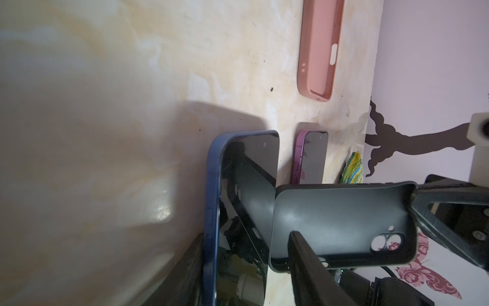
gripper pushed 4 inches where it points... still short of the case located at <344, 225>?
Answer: Nope.
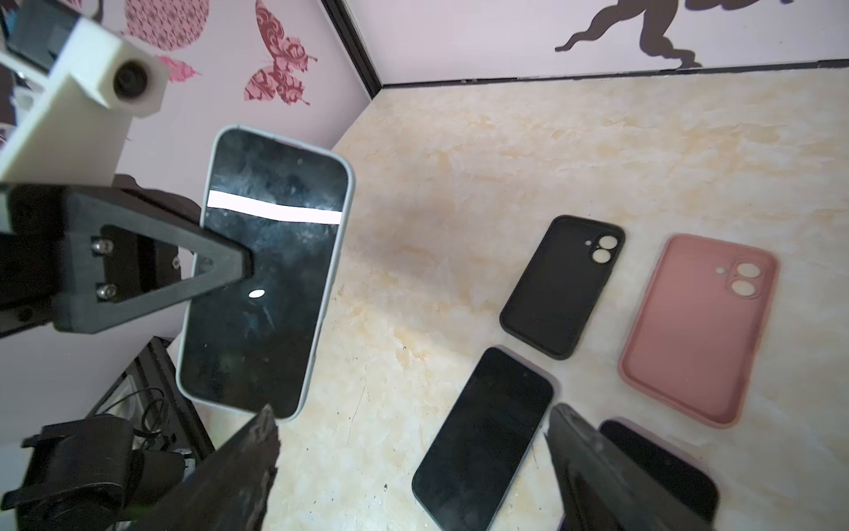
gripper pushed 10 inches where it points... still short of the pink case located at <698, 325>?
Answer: Nope.
